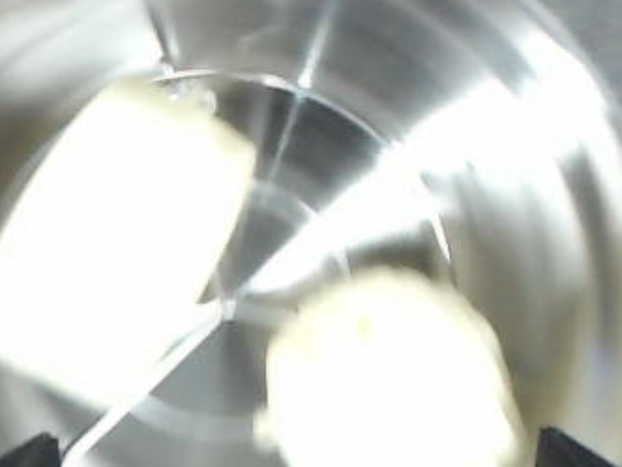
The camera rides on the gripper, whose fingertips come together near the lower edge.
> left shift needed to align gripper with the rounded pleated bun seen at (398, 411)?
no
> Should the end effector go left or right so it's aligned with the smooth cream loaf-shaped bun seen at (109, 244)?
Left.
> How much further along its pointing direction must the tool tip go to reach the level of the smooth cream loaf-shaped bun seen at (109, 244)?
Estimated 3.9 centimeters.
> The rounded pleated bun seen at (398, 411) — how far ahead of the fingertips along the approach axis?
4.0 centimeters.
